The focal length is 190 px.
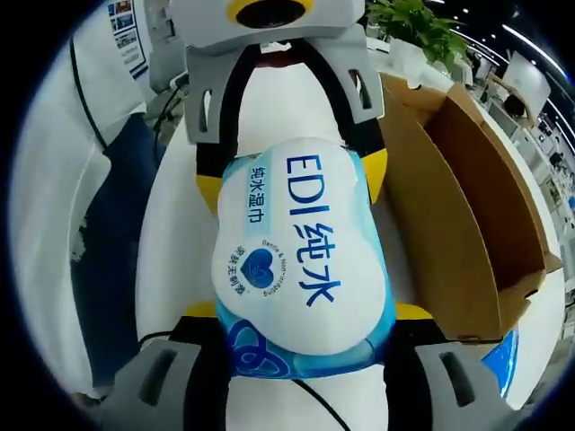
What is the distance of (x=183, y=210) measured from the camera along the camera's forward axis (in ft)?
0.63

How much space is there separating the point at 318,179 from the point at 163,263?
0.18m

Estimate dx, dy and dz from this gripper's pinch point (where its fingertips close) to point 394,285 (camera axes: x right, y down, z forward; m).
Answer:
(0.084, 0.012, 0.038)

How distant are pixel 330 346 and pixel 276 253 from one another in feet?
0.14

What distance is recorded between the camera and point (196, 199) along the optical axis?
19.9 centimetres

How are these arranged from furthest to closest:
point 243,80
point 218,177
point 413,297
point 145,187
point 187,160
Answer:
point 187,160 > point 145,187 > point 413,297 > point 218,177 > point 243,80

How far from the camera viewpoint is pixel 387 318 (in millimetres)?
69

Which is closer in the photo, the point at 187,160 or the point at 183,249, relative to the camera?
the point at 183,249

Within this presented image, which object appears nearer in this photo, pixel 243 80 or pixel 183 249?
pixel 243 80

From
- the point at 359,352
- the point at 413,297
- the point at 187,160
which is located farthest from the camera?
the point at 187,160

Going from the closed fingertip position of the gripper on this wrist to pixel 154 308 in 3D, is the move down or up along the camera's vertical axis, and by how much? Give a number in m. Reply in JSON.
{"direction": "down", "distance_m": 0.039}

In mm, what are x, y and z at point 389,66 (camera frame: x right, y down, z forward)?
(324, -554, 466)

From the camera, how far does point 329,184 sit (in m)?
0.09

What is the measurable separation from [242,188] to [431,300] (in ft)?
0.55

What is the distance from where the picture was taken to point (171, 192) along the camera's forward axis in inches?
7.97

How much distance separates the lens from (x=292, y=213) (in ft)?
0.28

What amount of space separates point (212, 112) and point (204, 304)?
4.29 inches

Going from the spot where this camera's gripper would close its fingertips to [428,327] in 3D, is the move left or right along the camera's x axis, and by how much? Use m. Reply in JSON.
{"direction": "right", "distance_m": 0.048}

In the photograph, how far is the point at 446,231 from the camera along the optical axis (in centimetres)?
10.9

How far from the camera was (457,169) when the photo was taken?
204 millimetres

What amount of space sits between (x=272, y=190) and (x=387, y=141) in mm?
153

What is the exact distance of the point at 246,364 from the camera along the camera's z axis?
61mm

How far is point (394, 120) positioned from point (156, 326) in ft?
1.05

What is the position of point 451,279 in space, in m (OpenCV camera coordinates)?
(0.110, 0.045, 0.101)

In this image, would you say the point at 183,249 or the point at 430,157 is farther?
the point at 183,249

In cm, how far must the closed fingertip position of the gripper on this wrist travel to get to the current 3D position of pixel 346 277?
6.6

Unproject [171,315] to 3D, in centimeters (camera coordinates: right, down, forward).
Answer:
(-12.8, 9.6, 13.7)
